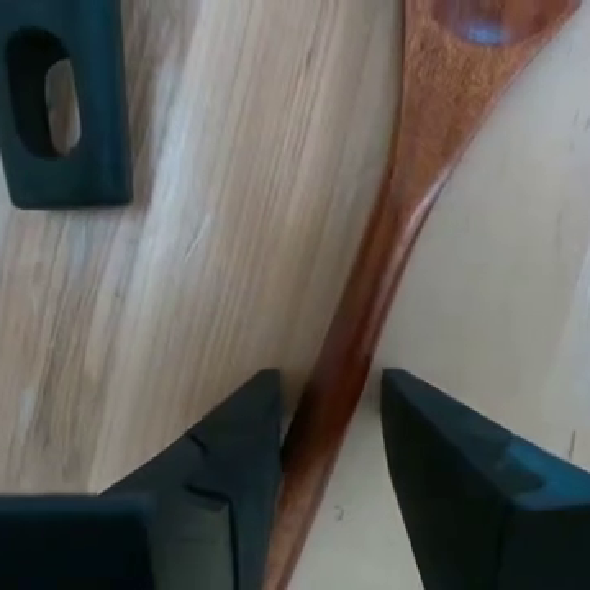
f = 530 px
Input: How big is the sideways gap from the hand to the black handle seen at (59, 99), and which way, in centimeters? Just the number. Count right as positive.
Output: -5
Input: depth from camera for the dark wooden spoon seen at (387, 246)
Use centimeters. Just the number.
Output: 10
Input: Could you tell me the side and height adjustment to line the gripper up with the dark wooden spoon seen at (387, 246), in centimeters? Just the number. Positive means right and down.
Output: 1, -3
